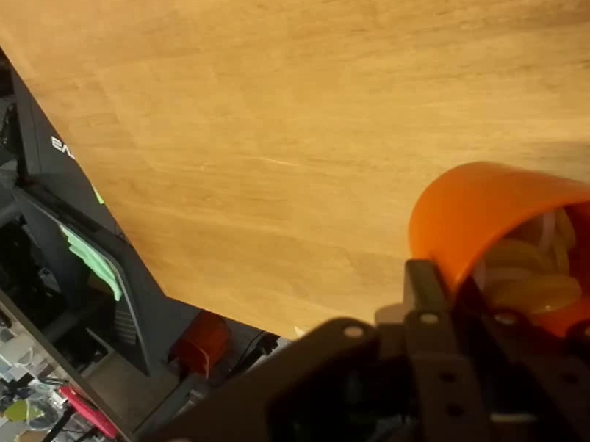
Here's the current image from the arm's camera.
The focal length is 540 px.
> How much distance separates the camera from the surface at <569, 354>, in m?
0.102 meters
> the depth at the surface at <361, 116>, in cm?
31.2 centimeters
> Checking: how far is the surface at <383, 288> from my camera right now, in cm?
40.4 centimeters
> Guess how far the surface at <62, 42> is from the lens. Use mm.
481 millimeters
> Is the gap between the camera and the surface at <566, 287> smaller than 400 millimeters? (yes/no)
yes
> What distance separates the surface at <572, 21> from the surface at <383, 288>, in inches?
9.4 inches
